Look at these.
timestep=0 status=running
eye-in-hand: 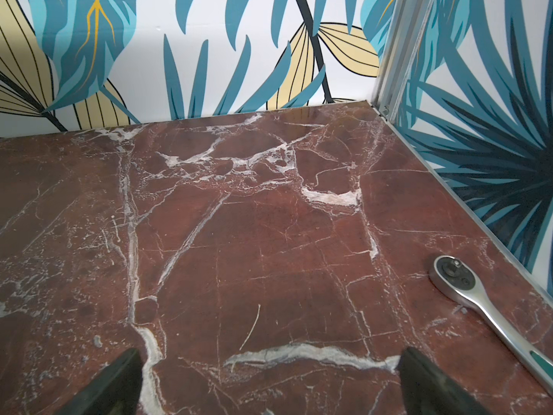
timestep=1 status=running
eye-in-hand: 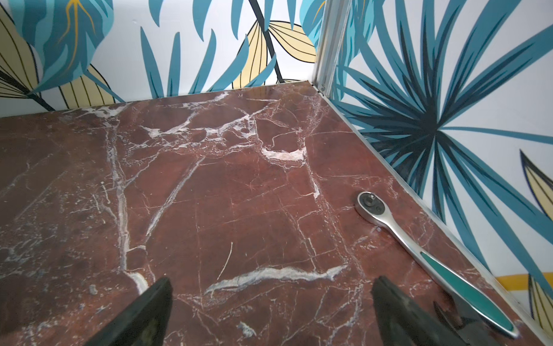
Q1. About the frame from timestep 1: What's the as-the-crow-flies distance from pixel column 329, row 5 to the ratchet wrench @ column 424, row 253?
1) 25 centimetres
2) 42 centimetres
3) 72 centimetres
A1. 2

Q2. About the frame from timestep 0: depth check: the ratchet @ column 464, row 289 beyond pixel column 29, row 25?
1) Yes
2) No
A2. 2

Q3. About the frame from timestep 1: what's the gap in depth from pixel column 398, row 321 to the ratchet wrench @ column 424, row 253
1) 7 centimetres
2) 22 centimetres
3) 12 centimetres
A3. 3

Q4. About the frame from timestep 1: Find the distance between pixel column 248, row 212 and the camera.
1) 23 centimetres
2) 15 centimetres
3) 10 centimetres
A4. 1

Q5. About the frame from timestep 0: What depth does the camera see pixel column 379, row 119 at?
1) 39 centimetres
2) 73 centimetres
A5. 1

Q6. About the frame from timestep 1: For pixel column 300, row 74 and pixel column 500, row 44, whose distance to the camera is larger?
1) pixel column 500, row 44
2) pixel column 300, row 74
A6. 2

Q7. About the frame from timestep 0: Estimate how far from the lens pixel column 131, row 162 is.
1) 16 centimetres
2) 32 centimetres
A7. 2

